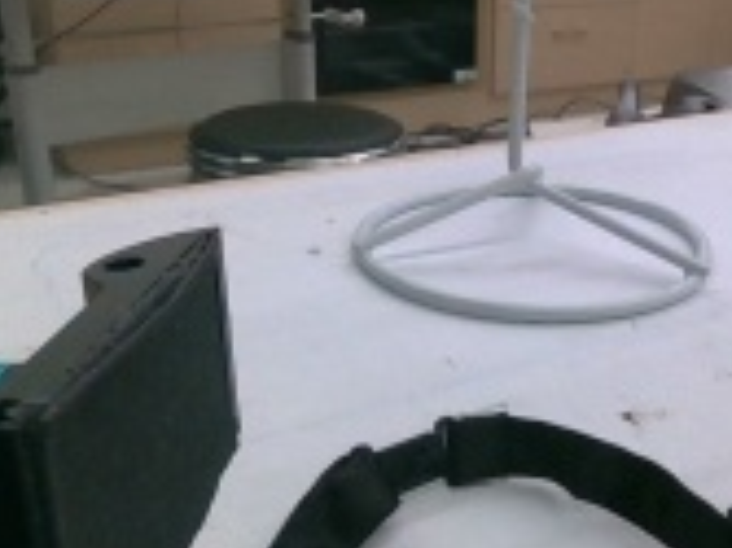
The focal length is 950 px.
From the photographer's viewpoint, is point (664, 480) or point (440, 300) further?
point (440, 300)

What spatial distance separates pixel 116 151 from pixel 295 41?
434 millimetres

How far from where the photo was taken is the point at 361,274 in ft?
1.145

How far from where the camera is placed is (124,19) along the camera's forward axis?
243.2 cm

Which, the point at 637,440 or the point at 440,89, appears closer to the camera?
the point at 637,440

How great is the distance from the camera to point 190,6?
2461mm

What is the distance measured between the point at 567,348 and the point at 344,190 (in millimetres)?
175

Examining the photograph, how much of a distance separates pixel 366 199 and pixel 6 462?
360 millimetres

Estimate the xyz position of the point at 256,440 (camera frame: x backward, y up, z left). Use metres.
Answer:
(-0.249, -0.042, 0.027)

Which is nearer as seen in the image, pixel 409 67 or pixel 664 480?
pixel 664 480

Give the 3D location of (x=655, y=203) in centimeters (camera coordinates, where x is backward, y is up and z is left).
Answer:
(-41.4, 3.1, -13.0)

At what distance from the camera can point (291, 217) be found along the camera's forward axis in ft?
1.331

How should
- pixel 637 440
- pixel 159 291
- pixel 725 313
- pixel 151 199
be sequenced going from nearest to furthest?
pixel 159 291 → pixel 637 440 → pixel 725 313 → pixel 151 199

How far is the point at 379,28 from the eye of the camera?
2755mm

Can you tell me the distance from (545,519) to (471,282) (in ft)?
0.445

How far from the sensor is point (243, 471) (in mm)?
237

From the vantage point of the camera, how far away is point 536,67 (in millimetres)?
3072

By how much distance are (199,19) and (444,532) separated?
2419mm

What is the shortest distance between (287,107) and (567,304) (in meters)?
1.256

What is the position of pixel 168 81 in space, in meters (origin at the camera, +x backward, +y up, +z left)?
(-1.951, 0.385, 0.384)

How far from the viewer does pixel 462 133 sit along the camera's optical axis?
9.741 ft

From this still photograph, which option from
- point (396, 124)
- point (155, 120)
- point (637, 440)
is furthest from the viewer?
point (155, 120)

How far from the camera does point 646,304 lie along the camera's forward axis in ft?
1.017
